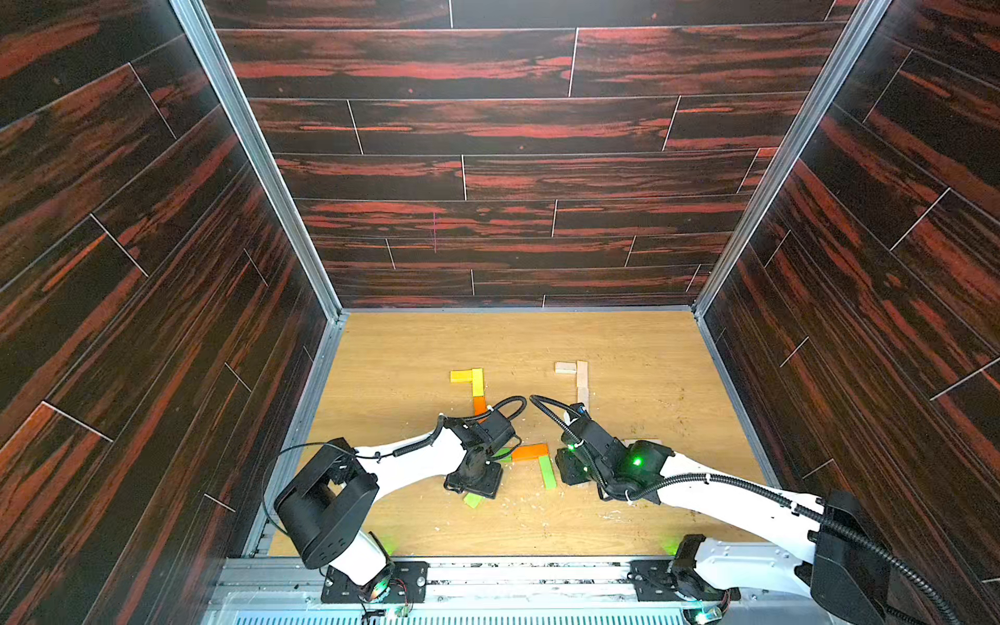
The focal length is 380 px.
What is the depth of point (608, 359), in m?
1.09
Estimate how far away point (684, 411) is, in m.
0.99
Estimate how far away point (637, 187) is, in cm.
91.8
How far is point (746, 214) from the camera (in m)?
0.97
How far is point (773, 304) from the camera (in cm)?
92.8
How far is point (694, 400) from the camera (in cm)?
101.7
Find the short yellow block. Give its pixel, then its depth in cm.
(458, 377), 103.5 cm
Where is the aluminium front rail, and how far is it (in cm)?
(462, 591), 74.0 cm
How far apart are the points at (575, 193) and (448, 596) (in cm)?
91.5
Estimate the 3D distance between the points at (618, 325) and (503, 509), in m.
0.64
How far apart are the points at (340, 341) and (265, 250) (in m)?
0.34
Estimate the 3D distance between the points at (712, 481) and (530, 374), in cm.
60.9
